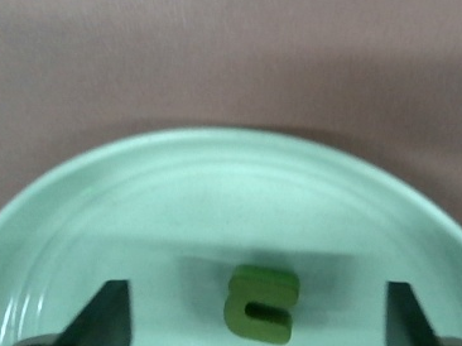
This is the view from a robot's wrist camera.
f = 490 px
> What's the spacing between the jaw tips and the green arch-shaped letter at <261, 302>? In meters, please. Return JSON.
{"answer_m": 0.004}
